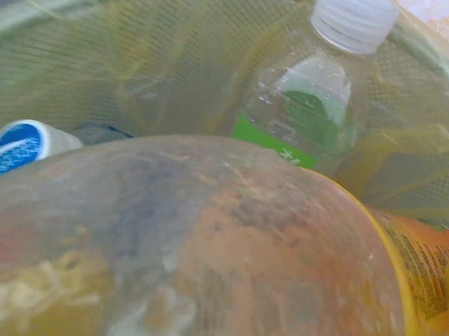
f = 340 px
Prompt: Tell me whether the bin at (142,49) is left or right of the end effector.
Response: It's left for the bin at (142,49).

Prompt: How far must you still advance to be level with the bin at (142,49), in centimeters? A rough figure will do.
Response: 11 centimeters in the pointing direction.

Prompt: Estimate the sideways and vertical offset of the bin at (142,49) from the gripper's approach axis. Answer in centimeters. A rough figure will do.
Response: You'd move 7 centimeters left and 4 centimeters up.

